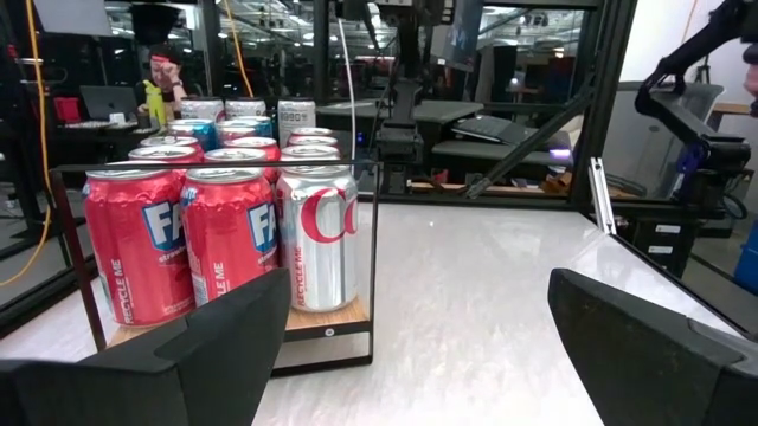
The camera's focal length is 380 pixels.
Input: How far back from the lens is the silver can @ column 316, row 188, in m? Return JSON.
Output: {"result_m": 0.282}
Input: fingertips to the red canned beverage @ column 227, row 195 under 0.45m? Return JSON.
Output: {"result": true}
Input: Lateral offset, tool tip to the silver can @ column 316, row 188, in m? Return JSON. Use signs: + is left.
Output: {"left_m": 0.059}
